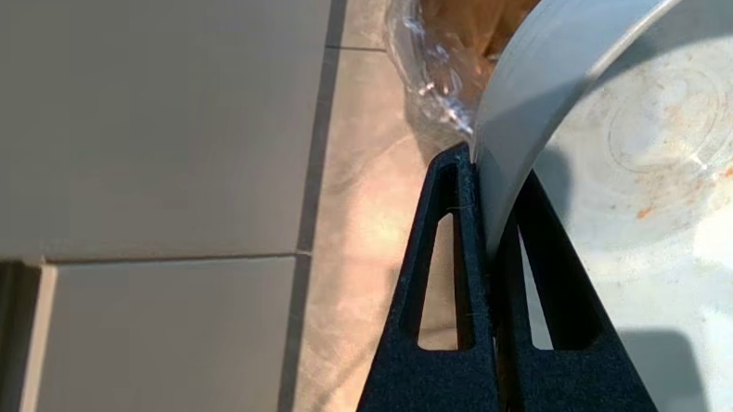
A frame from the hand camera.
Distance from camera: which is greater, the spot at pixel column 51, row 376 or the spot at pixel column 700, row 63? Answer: Of the spot at pixel column 51, row 376 and the spot at pixel column 700, row 63, the one farther from the camera is the spot at pixel column 51, row 376.
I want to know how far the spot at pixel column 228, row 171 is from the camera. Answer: The scene depth at the spot at pixel column 228, row 171 is 0.443 m.
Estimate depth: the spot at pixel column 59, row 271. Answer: In this image, the depth of the spot at pixel column 59, row 271 is roughly 0.293 m.
